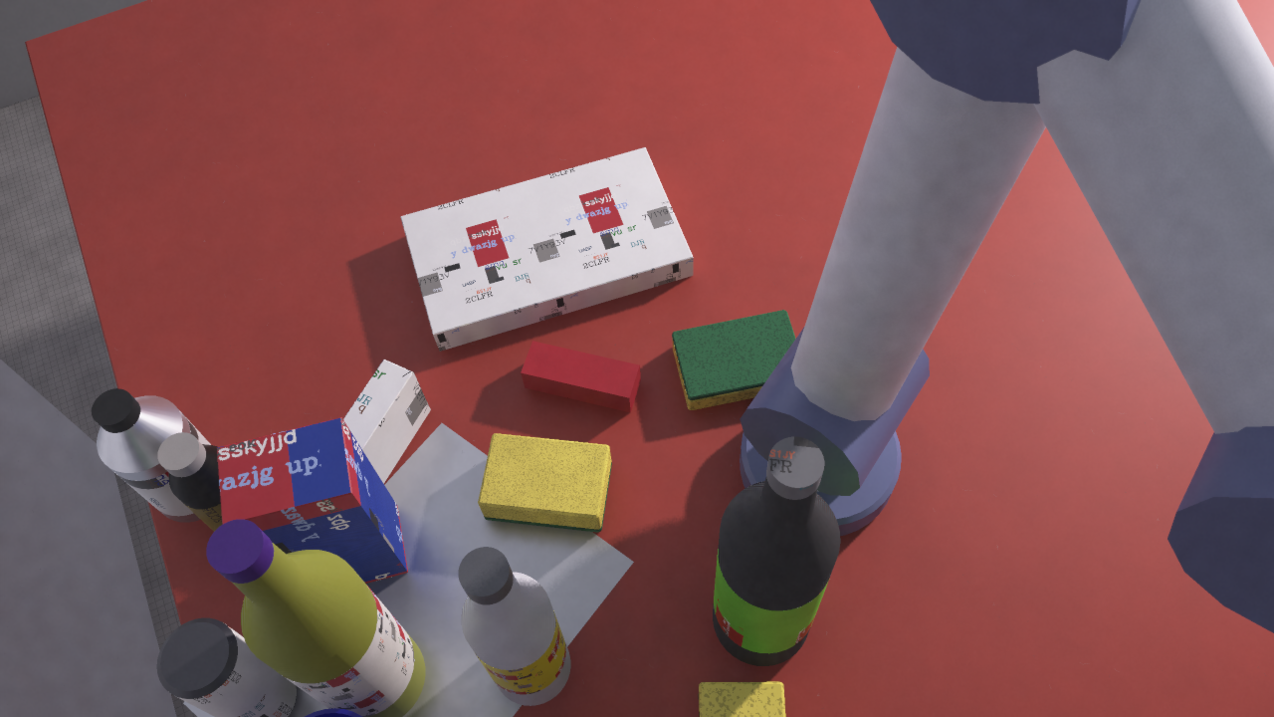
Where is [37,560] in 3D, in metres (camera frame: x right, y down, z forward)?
(-0.777, 0.261, 1.398)

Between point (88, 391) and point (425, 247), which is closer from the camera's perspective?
point (425, 247)

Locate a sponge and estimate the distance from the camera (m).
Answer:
[545, 482], 0.867 m

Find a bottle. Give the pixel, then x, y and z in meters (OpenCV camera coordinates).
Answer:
(318, 623), at (-0.188, 0.157, 0.638)

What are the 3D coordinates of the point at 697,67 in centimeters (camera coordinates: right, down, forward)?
(6.3, -30.4, 112.8)

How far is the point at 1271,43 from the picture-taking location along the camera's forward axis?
111.4cm

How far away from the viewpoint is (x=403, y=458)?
0.921 metres

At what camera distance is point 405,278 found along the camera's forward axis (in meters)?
1.012

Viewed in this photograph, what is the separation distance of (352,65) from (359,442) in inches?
19.19

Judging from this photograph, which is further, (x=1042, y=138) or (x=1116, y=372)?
(x=1042, y=138)

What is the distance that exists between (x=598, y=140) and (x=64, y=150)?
0.548 meters

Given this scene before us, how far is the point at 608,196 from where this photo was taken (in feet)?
3.315

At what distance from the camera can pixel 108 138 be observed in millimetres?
1110

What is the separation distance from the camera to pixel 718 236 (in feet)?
3.352

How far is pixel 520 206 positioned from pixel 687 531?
345 mm

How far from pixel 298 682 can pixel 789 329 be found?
0.489m

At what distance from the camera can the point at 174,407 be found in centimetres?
83.3

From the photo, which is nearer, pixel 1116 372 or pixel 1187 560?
pixel 1187 560

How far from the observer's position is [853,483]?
759 mm
